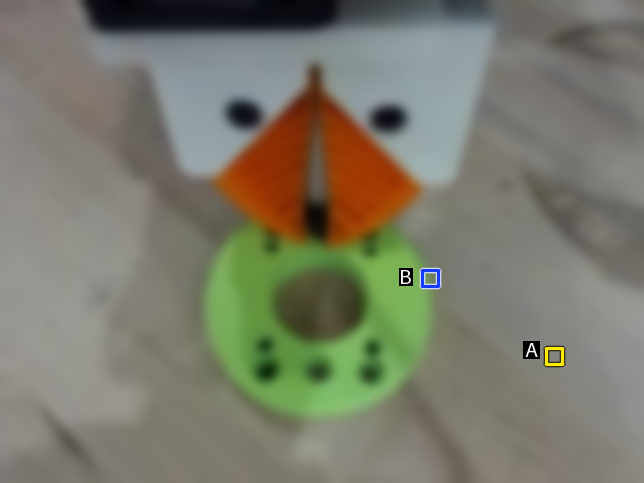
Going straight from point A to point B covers 6.1 centimetres.
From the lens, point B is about 21.7 centimetres away.
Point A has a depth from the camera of 20.5 centimetres.
